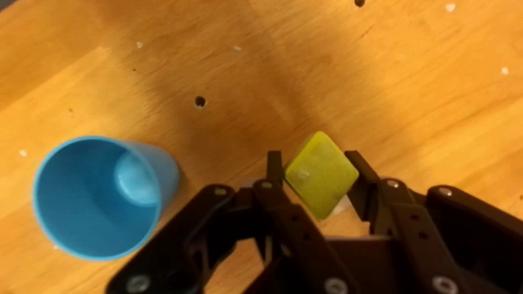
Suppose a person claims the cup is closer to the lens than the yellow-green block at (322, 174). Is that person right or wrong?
Wrong
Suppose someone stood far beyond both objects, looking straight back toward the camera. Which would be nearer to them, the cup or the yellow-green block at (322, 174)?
The cup
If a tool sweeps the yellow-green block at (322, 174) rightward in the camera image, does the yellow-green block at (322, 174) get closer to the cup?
No
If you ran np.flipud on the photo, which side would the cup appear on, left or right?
Left
